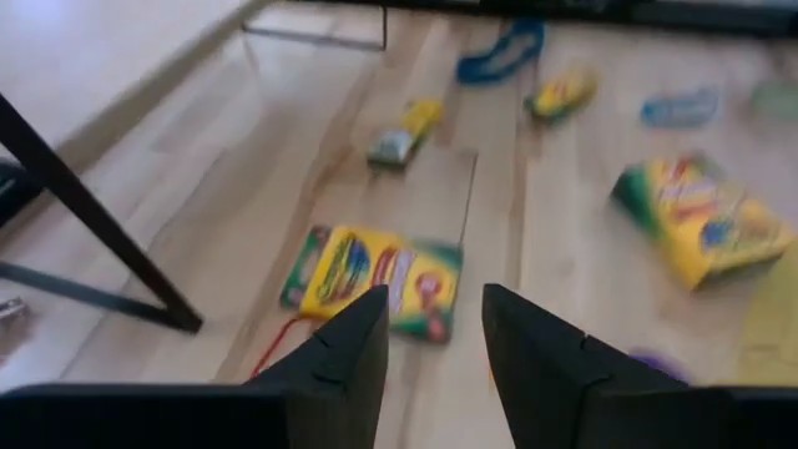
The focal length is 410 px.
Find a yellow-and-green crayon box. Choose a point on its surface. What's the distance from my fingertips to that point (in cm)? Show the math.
Where the fingertips would meet: pixel (439, 299), depth ≈ 11.0 cm
Yellow-and-green crayon box: pixel (716, 231), depth ≈ 27.3 cm
Forward = object depth − fingertip depth = 27.3 − 11.0 = 16.3 cm
Right of the fingertips ≈ 20.5 cm
Down from the fingertips ≈ -1.7 cm
Distance = √(forward² + right² + down²) = √(16.3² + 20.5² + (-1.7)²) = 26.2 cm
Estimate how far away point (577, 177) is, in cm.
34.7
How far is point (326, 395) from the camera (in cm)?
4.8
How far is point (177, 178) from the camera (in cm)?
35.4
